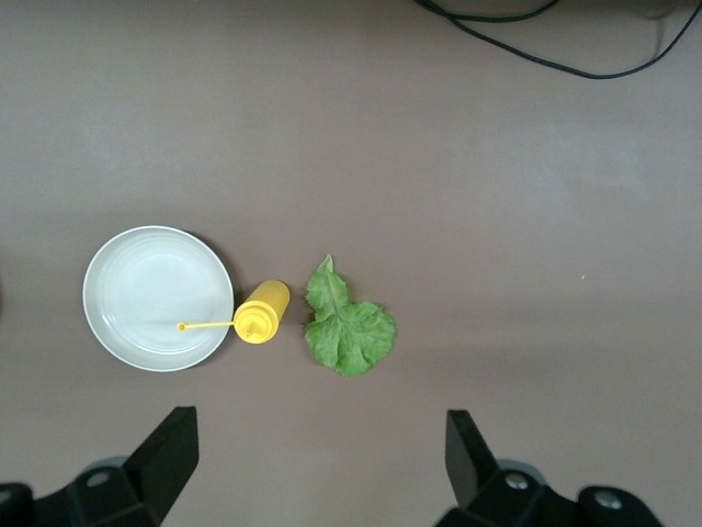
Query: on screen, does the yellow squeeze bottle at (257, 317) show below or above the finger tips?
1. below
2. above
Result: 2. above
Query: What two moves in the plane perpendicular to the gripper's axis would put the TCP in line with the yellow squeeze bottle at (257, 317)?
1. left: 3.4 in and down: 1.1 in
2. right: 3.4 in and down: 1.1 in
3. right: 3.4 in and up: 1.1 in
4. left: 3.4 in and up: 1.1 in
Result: 1. left: 3.4 in and down: 1.1 in
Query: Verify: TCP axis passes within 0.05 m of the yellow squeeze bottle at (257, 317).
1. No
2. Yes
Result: 1. No
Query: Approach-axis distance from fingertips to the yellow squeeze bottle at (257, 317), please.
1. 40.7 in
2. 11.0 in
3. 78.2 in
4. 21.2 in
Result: 2. 11.0 in
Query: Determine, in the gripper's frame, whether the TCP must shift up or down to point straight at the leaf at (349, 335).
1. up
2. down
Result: 2. down
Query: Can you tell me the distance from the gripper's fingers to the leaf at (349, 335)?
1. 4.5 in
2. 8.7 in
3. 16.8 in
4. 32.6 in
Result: 3. 16.8 in
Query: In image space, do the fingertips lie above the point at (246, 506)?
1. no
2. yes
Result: 2. yes
